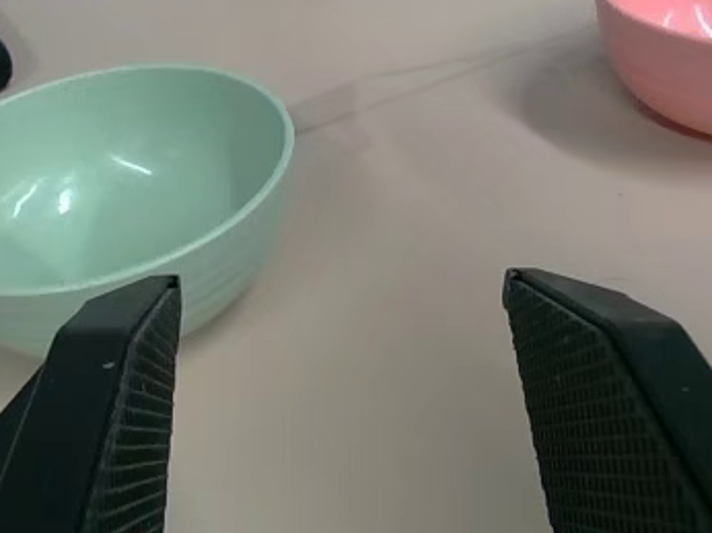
farther from camera: the spot at [412, 52] or the spot at [138, 130]?
Answer: The spot at [412, 52]
Looking at this photo, is the spot at [262, 324] farther from the camera than the spot at [509, 50]? Answer yes or no.
Answer: No
Could you check if the green bowl at [91, 200] is closer to the camera than 530 mm? Answer yes or no.
Answer: Yes
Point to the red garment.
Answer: Not in view
